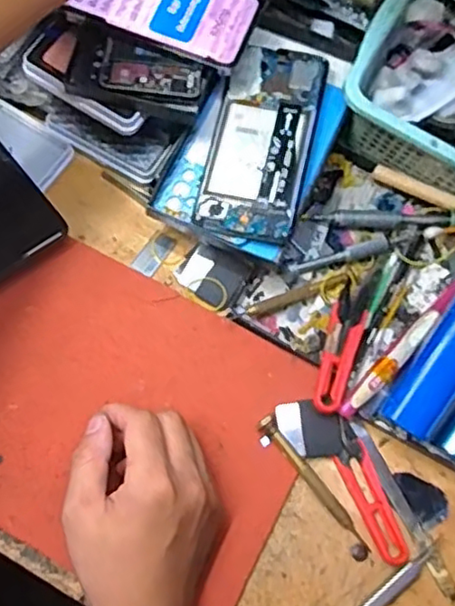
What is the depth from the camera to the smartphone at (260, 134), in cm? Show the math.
Opposite edges: (284, 51), (241, 238)
Physical span across the line of sight ≈ 14.1 cm
Span in pixels = √((284 - 241)² + (238 - 51)²) = 192 px
Focal length ≈ 640 px
Distance from the camera = focal length × physical span / span in pixels = 640 × 14.1 / 192 = 47.0 cm
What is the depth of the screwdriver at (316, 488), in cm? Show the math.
Opposite edges: (260, 421), (367, 559)
Physical span across the line of sight ≈ 11.9 cm
Span in pixels = √((367 - 260)² + (559 - 421)²) = 175 px
Distance from the camera = focal length × physical span / span in pixels = 640 × 11.9 / 175 = 43.5 cm
